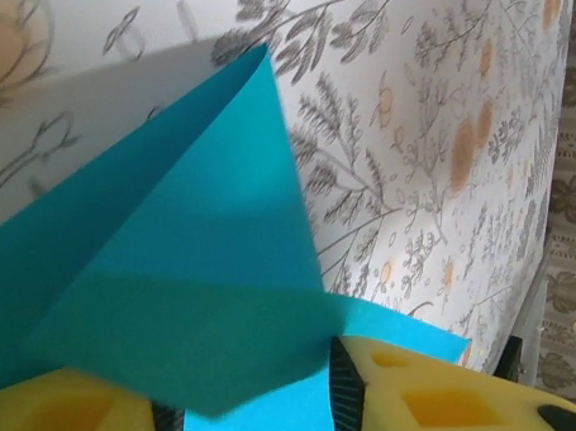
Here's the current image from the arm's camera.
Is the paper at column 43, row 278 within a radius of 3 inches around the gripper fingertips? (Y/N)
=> Y
